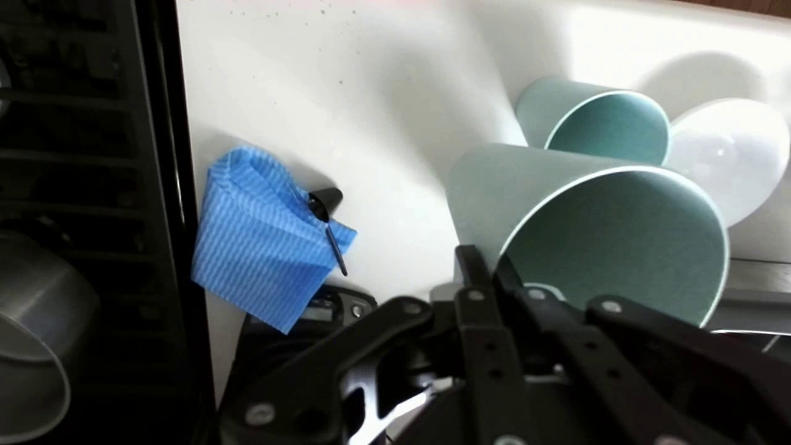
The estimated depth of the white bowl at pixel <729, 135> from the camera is 43.0 centimetres.
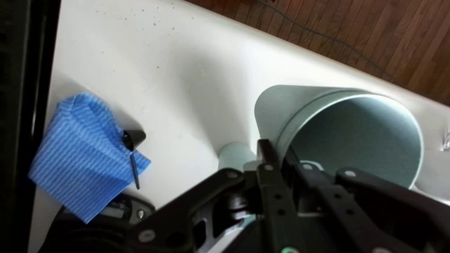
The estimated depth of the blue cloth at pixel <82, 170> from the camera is 40.7 centimetres.
